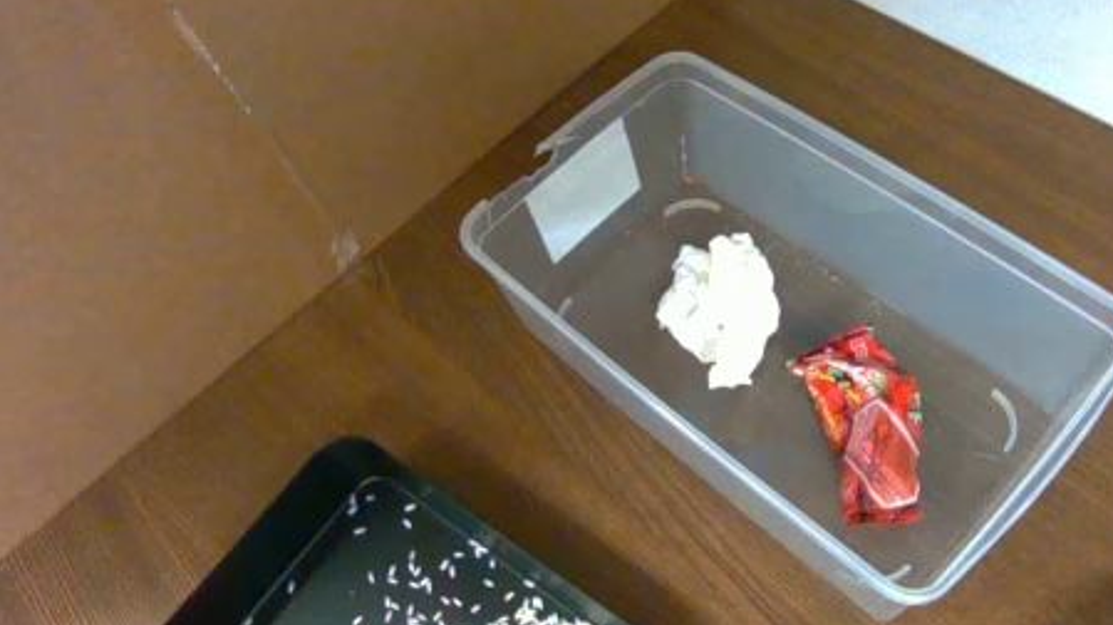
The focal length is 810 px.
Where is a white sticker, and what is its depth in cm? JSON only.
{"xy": [596, 182], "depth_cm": 50.1}
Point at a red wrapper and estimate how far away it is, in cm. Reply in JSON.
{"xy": [863, 393], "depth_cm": 44.9}
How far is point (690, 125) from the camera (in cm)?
52.0
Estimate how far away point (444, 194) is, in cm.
58.7
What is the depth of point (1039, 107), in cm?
57.2
